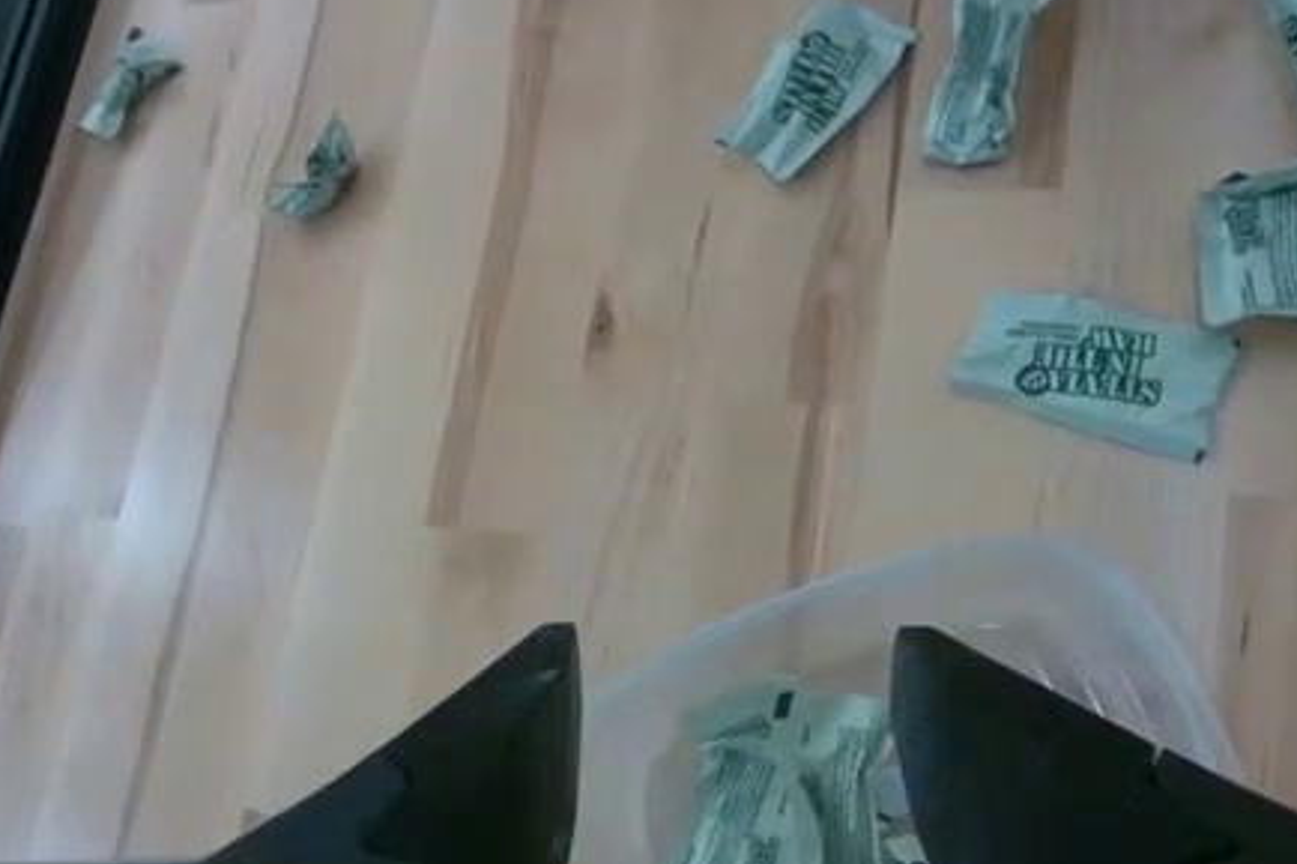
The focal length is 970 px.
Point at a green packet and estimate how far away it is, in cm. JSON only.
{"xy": [1104, 369], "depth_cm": 23.6}
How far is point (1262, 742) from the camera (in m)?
0.21
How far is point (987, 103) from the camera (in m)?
0.26
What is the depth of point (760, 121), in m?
0.28
